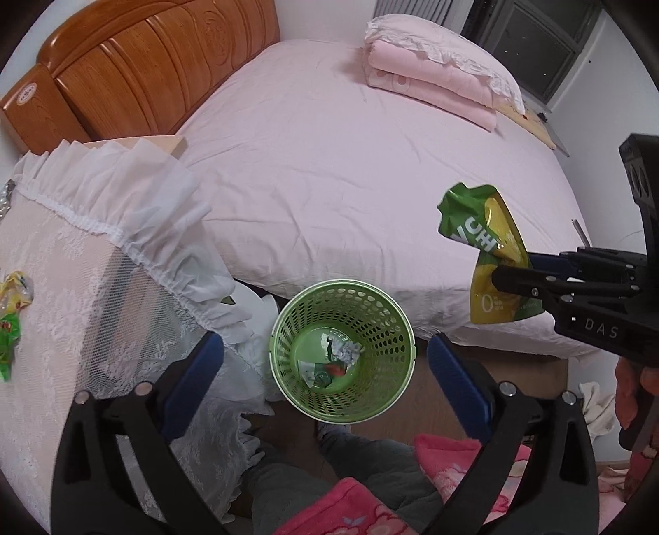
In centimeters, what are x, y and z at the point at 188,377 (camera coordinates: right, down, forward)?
(-5.0, 4.0, 7.6)

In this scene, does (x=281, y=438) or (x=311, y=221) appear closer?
(x=311, y=221)

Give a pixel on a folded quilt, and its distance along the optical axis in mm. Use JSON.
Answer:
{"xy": [433, 74], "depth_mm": 700}

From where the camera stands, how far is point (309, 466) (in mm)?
753

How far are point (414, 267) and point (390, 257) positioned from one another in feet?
0.193

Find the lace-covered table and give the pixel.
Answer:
(62, 288)

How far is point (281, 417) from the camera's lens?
81.5cm

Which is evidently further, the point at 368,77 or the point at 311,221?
the point at 368,77

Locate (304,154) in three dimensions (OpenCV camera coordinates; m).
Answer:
(-0.053, -0.303, 0.625)

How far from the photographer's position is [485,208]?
15.3 centimetres

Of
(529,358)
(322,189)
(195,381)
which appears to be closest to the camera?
(195,381)

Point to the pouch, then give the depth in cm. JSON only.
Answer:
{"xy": [490, 255], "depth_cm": 14.9}

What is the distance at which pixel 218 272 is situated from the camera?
29.1 cm

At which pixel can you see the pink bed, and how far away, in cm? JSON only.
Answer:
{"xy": [350, 165], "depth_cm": 62.8}

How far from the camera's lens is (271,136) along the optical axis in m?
0.643

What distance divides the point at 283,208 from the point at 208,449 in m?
0.561

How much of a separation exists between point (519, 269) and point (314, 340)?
0.587 metres

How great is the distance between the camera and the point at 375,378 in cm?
52.9

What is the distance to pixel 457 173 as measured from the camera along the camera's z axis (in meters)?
0.687

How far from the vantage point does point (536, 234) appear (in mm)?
653

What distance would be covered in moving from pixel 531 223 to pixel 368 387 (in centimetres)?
78.1

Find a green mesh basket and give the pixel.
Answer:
(383, 329)
